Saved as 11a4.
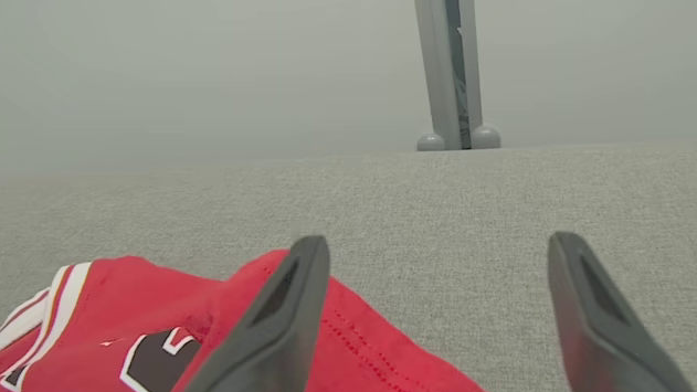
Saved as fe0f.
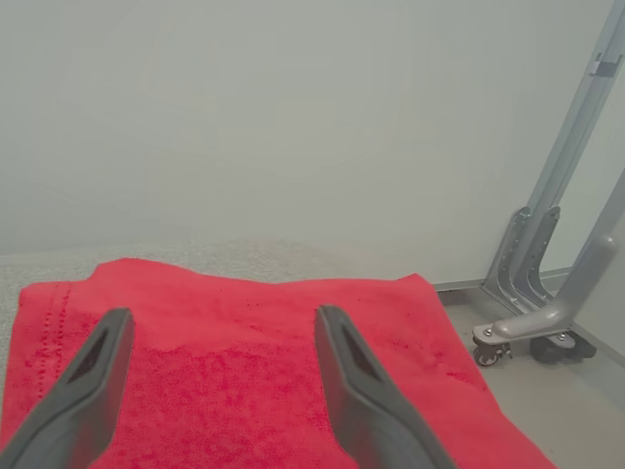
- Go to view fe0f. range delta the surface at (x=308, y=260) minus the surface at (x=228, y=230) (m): -0.297
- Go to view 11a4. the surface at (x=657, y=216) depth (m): 0.297
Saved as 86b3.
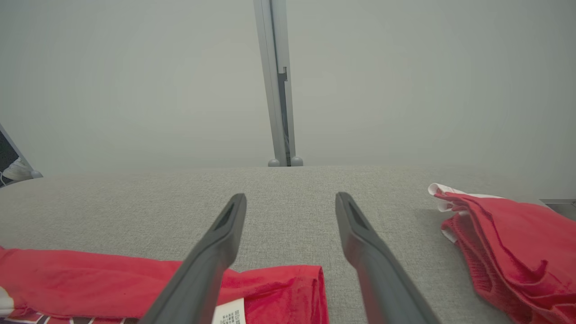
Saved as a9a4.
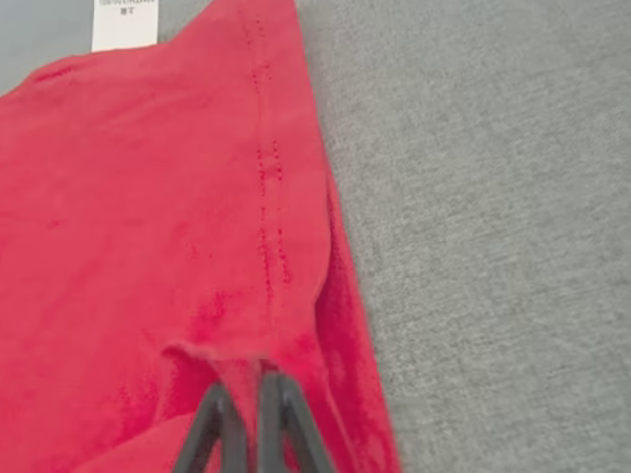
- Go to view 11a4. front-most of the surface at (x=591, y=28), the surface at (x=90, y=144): surface at (x=591, y=28)
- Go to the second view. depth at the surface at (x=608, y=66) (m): 0.850
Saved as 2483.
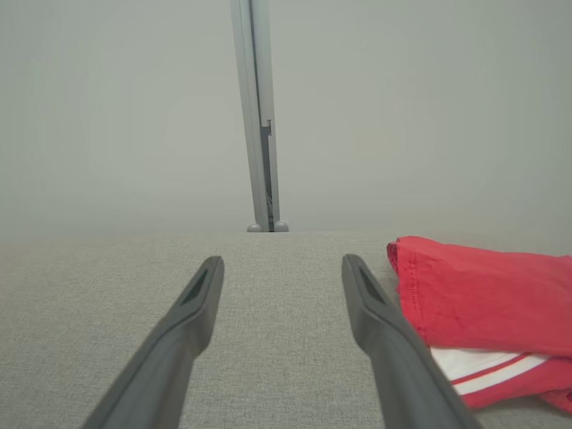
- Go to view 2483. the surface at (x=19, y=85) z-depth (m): 0.676
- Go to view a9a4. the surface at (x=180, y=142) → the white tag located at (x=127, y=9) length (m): 0.086
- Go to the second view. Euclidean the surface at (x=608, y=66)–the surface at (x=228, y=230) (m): 0.672
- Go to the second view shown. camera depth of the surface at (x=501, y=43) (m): 0.747
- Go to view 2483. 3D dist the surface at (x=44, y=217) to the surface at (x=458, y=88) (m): 1.114
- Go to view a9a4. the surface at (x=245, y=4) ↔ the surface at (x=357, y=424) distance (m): 0.156
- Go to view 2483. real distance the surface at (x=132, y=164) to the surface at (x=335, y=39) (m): 0.558
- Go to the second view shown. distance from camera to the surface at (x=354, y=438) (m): 0.081
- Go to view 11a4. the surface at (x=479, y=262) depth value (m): 0.292
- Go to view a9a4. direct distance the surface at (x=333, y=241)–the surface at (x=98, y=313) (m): 0.062
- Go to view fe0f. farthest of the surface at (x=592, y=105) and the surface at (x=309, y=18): surface at (x=592, y=105)
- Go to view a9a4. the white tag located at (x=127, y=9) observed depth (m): 0.257
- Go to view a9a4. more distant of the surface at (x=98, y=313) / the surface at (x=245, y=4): surface at (x=245, y=4)
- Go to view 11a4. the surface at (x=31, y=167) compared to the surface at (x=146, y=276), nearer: surface at (x=146, y=276)
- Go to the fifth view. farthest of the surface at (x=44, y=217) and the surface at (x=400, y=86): surface at (x=44, y=217)
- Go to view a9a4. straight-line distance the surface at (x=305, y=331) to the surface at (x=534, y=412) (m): 0.046
